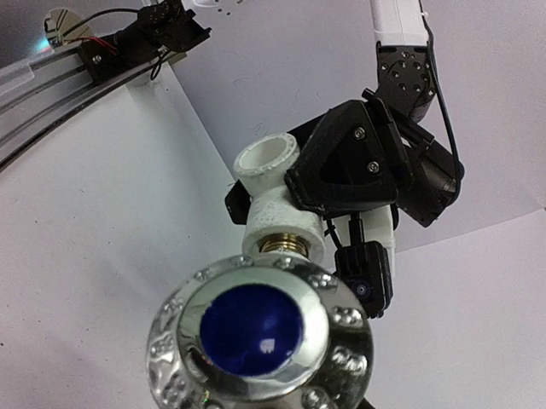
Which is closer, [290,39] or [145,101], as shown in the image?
[145,101]

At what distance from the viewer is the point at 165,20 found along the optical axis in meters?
0.33

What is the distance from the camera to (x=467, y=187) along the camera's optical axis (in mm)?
692

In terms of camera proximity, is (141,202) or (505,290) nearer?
(141,202)

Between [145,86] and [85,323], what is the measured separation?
405 millimetres

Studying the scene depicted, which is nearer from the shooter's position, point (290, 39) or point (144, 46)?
point (144, 46)

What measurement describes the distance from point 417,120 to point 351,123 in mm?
154

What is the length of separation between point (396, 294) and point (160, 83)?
0.80 m

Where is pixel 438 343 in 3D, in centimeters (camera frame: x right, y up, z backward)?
(42.5, -34.3, -58.7)

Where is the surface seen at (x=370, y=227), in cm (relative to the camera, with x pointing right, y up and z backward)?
(7.5, -1.6, -20.4)

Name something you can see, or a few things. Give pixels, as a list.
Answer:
- brass thread (288, 241)

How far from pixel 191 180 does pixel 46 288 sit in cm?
35.6

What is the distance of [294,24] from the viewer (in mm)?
514

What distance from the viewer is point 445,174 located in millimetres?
232

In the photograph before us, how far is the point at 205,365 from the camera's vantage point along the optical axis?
7.0 cm

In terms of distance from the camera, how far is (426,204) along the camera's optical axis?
235 mm

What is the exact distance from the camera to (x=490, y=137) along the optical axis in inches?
23.32

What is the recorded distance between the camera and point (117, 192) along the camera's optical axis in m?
0.37
